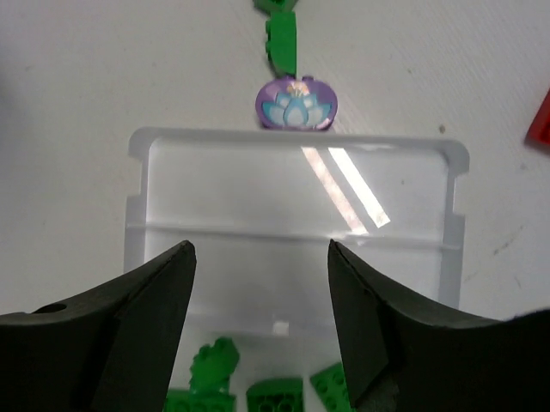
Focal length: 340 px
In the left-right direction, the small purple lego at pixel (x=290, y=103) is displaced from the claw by 1.7 centimeters to the right.
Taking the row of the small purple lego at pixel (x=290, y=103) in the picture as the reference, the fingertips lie below it.
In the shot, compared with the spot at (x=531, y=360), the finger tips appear higher.
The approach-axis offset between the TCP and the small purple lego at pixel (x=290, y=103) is 14.7 centimeters.
